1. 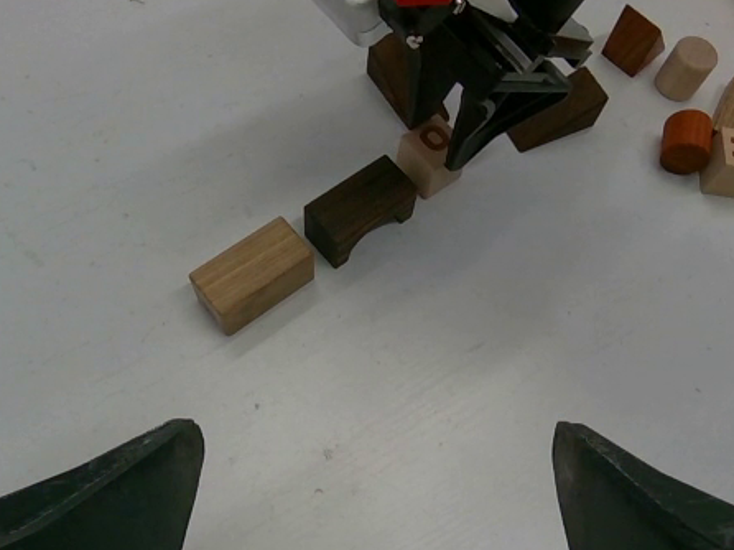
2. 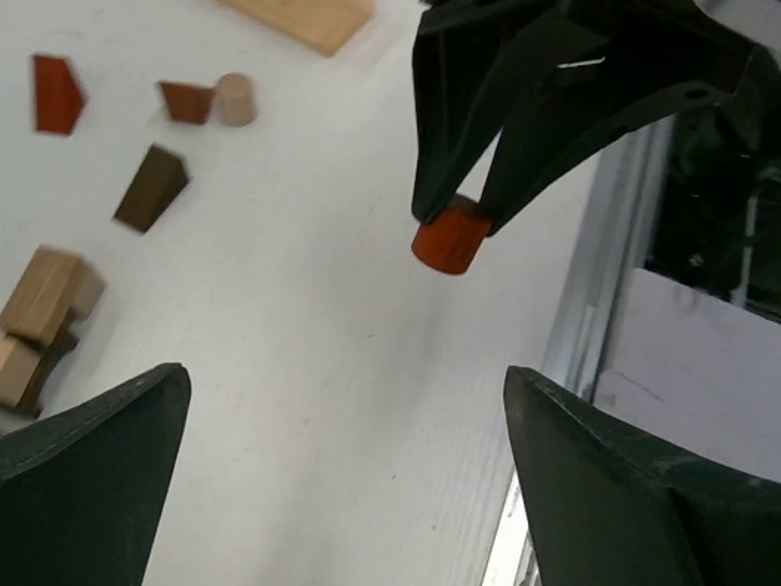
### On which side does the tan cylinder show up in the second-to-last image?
Right

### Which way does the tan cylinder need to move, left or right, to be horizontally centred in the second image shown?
Right

